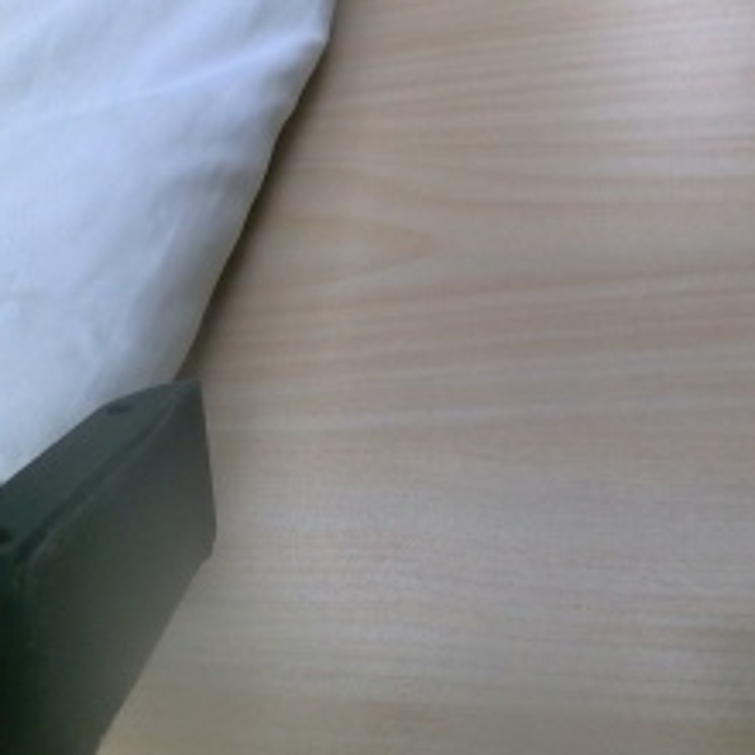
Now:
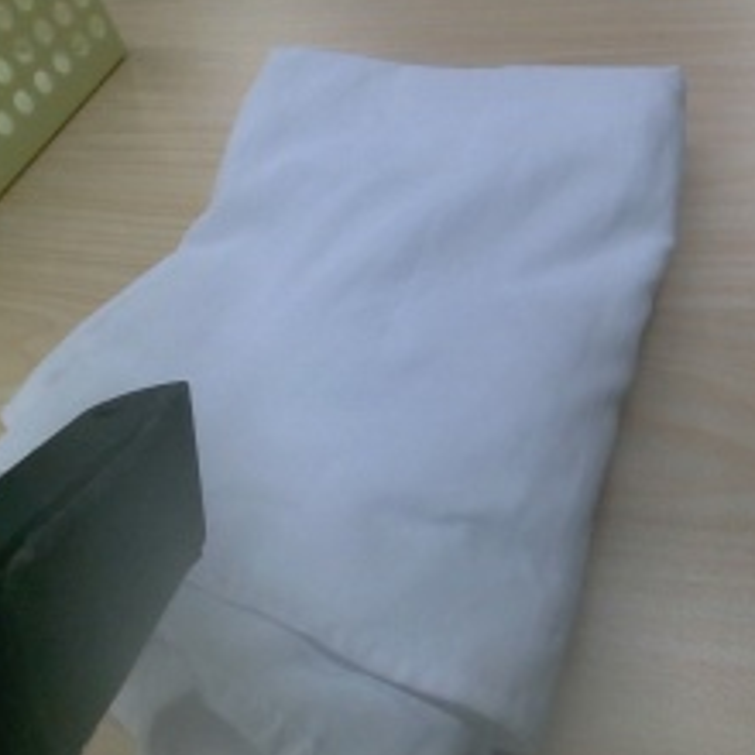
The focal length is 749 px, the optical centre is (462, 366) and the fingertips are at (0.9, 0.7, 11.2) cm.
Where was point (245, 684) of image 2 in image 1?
out of view
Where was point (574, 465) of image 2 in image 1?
[159, 237]
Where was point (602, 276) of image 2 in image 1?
[233, 71]
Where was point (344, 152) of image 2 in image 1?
out of view
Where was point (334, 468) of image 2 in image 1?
out of view
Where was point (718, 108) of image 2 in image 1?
out of view
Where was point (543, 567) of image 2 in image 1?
[107, 336]
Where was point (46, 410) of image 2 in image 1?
out of view
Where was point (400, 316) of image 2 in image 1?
[4, 132]
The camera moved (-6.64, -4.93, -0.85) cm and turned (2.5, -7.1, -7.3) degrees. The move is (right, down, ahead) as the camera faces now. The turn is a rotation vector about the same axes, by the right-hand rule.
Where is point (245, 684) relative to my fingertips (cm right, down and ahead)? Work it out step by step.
In image 1: out of view, so can't triangulate
Depth by eye ~ 14.3 cm
Right of the camera = (x - centre x) * depth / focal length = (245 - 462) * 14.3 / 749 = -4.1 cm
Down from the camera = (y - centre y) * depth / focal length = (684 - 366) * 14.3 / 749 = 6.1 cm
From the fingertips = (right, down, depth) - fingertips = (-4.1, 6.1, 14.3) - (0.9, 0.7, 11.2) = (-5.0, 5.4, 3.1) cm
Between the fingers? no
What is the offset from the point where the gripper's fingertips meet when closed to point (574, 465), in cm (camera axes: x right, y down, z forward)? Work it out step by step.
In image 1: (159, 237)
Lens distortion: small
With the camera's turn undone = (159, 237) rotated by (-2.5, 7.1, 7.3) degrees = (280, 245)
Shift in x = 280 - 574 = -294 px
Pixels from centre = 280 - 462 = -182 px
Depth = (focal length * move right - pixels from centre * move ahead) / shift = (749 * (-6.64) - (-182) * (-0.85)) / (-294) = (-4973.36 - 154.7) / (-294) = -5128.06 / (-294) = 17.4 cm
Right of the camera = (x - centre x) * depth / focal length = (574 - 462) * 17.4 / 749 = 2.6 cm
Down from the camera = (y - centre y) * depth / focal length = (465 - 366) * 17.4 / 749 = 2.3 cm
From the fingertips = (right, down, depth) - fingertips = (2.6, 2.3, 17.4) - (0.9, 0.7, 11.2) = (1.7, 1.6, 6.2) cm
Between the fingers? no
